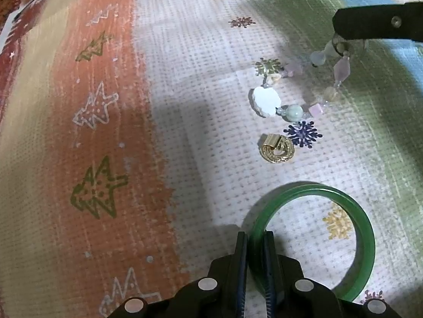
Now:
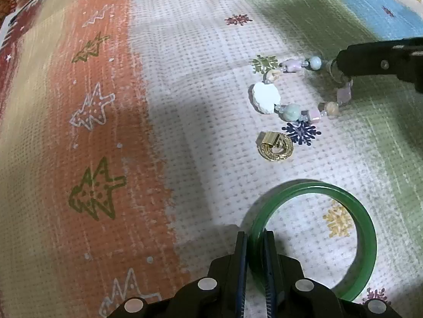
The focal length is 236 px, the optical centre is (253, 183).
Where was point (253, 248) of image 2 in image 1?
[253, 249]
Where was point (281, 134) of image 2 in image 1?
[282, 137]
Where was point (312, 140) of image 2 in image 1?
[313, 142]
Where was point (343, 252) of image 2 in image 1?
[343, 254]
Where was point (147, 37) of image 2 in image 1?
[151, 37]
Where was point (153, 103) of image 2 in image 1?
[156, 104]
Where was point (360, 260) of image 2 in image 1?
[358, 262]
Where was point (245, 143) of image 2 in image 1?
[247, 145]
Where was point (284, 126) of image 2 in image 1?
[286, 129]
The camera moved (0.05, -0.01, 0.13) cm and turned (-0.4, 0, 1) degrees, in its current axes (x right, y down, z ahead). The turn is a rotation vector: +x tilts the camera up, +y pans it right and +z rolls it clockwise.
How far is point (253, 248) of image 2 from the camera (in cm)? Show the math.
In image 1: (253, 249)
Lens distortion: small
Corrected for the turn = (253, 249) rotated by (0.4, 0, -1) degrees = (254, 247)
Shift in x = 254 − 253 = 1 px, too small to triangulate
Depth ≈ 11.8 cm
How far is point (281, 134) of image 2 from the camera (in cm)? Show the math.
In image 1: (282, 137)
Lens distortion: small
Corrected for the turn = (282, 137) rotated by (0.4, 0, -1) degrees = (281, 135)
Shift in y = 135 − 134 = 1 px, too small to triangulate
Depth ≈ 14.0 cm
